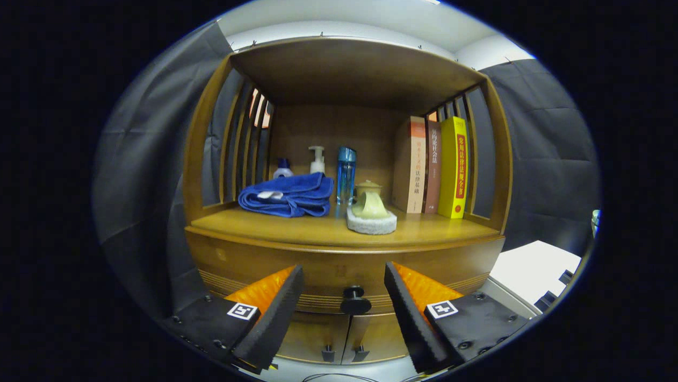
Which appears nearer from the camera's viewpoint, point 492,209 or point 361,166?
point 492,209

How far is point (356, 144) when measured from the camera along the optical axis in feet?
1.810

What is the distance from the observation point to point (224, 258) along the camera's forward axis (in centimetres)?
20.0

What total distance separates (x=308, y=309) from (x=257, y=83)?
0.582m

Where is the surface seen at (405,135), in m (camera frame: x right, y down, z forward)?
(0.178, -0.174, 0.430)

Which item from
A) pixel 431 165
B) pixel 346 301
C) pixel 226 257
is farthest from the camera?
pixel 431 165

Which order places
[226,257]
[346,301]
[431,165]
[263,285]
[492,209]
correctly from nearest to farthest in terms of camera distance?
[263,285], [346,301], [226,257], [492,209], [431,165]

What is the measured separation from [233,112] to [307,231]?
329 mm

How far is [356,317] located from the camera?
200mm

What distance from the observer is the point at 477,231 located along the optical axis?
0.236 m

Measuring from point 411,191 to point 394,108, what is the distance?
362 mm

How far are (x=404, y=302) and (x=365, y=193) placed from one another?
22.1 centimetres

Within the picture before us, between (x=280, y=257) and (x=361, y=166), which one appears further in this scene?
(x=361, y=166)

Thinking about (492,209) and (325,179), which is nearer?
(492,209)

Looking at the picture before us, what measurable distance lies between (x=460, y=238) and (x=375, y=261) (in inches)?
5.65

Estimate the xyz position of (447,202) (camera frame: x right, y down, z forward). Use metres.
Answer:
(0.255, 0.027, 0.356)

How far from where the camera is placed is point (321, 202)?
1.075ft

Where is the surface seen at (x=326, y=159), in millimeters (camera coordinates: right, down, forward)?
(-39, -115, 553)

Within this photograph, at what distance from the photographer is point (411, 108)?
1.680ft

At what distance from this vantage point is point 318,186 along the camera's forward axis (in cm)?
36.1

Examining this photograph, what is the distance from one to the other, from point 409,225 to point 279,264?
8.84 inches

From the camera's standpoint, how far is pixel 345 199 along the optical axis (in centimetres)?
50.6

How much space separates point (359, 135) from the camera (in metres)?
0.550
